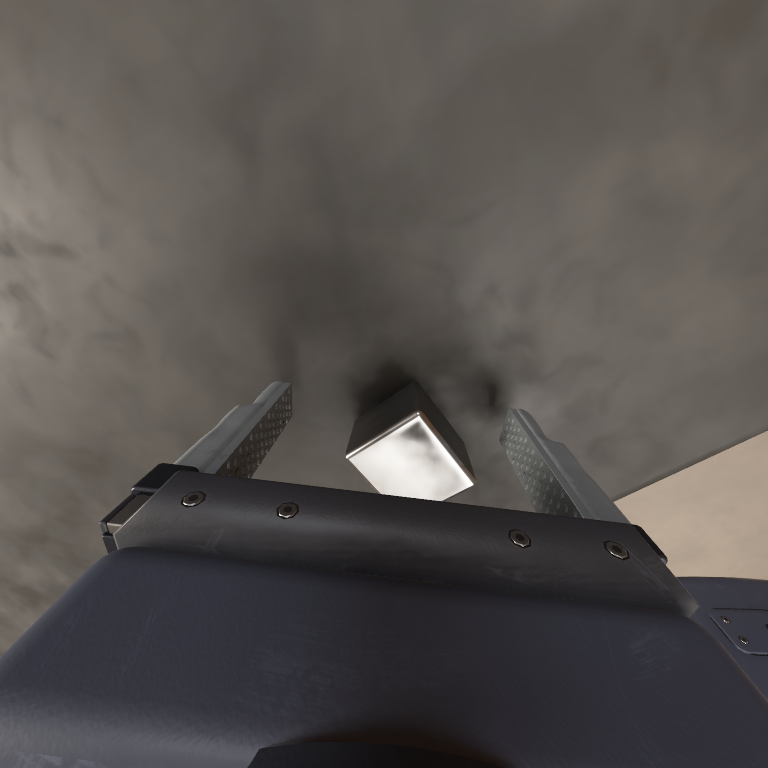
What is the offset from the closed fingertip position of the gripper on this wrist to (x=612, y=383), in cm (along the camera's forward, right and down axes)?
(0.4, 11.6, -1.5)

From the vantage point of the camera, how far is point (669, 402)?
0.170 meters

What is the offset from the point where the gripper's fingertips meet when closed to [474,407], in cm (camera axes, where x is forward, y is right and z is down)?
(1.4, 4.5, -0.1)

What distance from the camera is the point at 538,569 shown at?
6.0cm

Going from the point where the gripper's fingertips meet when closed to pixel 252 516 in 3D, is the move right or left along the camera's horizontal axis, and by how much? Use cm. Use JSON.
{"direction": "left", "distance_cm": 3.5}

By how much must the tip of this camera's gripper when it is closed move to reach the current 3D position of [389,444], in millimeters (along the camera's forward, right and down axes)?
(-18, -5, 14)

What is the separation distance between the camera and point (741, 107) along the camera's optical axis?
121mm

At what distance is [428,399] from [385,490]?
5.2 cm

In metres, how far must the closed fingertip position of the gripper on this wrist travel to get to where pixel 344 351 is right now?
0.043

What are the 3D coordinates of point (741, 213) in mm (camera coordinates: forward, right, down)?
(134, 155, -74)

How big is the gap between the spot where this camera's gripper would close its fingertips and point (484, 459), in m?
0.069

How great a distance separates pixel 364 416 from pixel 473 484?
0.067 m

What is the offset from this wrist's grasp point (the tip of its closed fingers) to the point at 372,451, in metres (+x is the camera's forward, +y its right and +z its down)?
(-0.016, -0.013, 0.017)

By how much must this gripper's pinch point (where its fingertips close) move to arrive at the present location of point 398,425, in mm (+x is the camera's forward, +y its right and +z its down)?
(-21, 0, 4)

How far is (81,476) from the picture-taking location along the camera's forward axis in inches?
8.45

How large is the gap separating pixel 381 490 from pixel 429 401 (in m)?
0.052

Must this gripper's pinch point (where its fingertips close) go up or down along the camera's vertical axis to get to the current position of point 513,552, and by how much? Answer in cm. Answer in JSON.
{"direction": "down", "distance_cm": 2.0}

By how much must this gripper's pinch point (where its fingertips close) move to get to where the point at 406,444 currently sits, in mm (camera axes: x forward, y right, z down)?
(-18, 3, 14)

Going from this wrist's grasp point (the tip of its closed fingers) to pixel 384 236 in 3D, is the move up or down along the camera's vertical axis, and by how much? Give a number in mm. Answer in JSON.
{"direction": "up", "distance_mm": 84}

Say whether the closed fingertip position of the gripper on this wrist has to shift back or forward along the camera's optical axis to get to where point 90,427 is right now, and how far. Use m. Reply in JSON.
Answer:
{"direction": "forward", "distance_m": 0.035}
